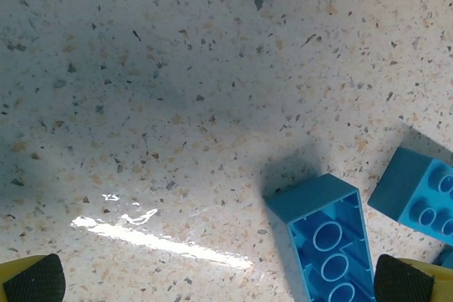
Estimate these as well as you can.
[request] The studs-up blue lego @ column 437, row 201 is not as close as the upside-down blue lego @ column 328, row 251 to which side edge of the photo, left or right?
[reply] left
[request] If the upside-down blue lego @ column 328, row 251 tows the studs-up blue lego @ column 437, row 201 behind it, which way is the pair heading in the image, left or right?
[reply] left
